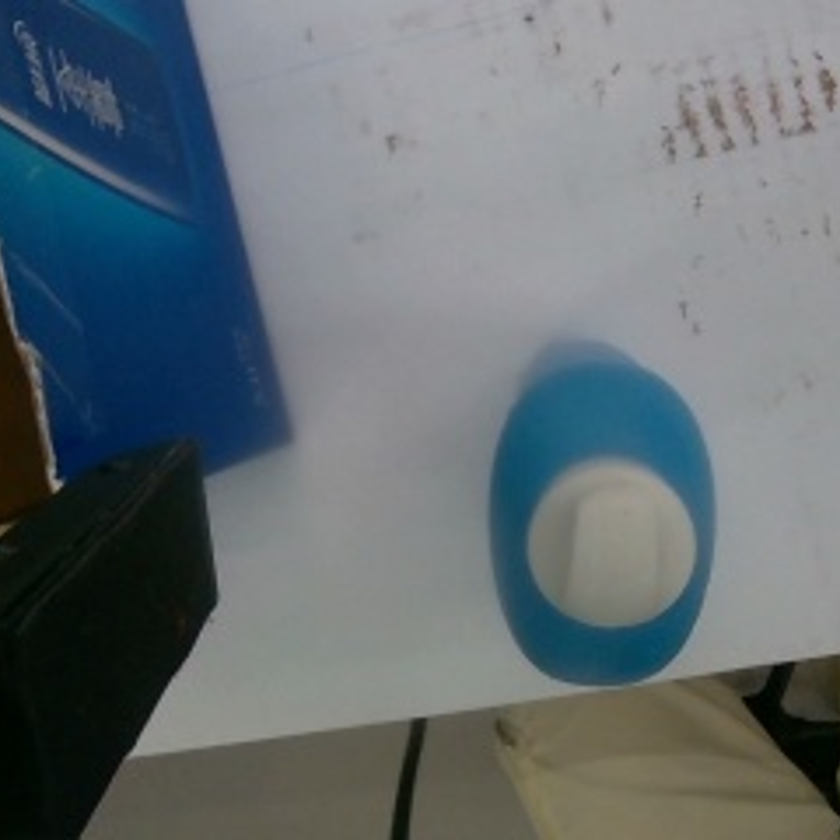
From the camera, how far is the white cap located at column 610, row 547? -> approx. 14.2 cm
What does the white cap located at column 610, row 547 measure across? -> approx. 3.1 cm
